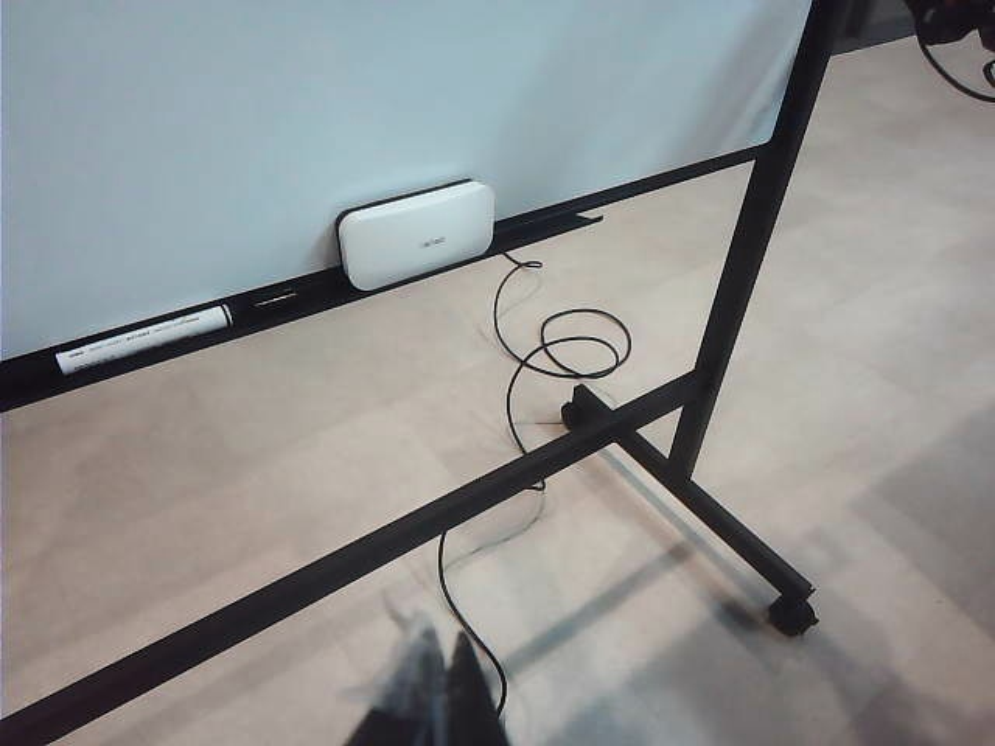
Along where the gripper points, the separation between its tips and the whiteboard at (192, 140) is 0.38 m.
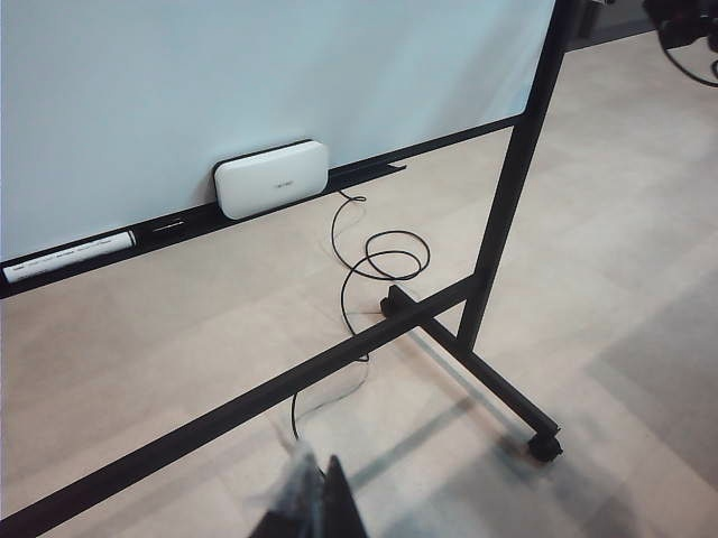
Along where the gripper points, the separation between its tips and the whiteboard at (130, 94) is 0.39 m.
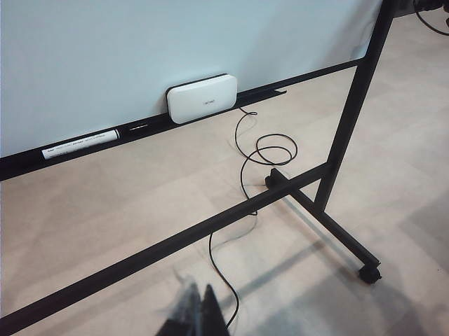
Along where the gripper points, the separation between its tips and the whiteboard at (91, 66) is 0.38 m.
